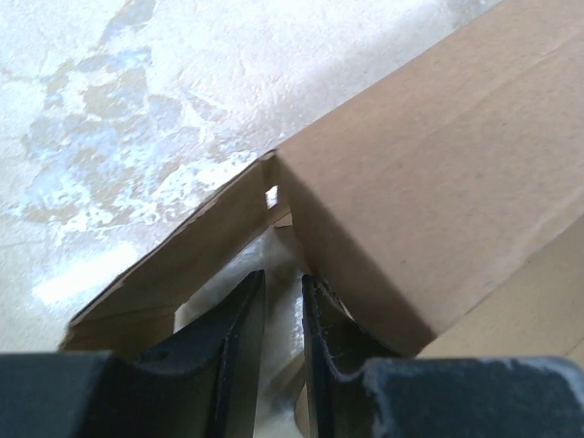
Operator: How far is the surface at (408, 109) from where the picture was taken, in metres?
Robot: 0.110
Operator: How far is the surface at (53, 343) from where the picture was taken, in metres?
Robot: 0.156
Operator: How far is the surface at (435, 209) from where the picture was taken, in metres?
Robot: 0.092
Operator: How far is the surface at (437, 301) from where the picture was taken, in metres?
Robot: 0.082
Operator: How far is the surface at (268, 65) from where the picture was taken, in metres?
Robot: 0.180
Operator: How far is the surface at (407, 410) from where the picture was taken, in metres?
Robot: 0.032
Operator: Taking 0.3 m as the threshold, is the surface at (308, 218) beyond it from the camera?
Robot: nope
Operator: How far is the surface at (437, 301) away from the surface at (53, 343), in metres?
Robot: 0.153
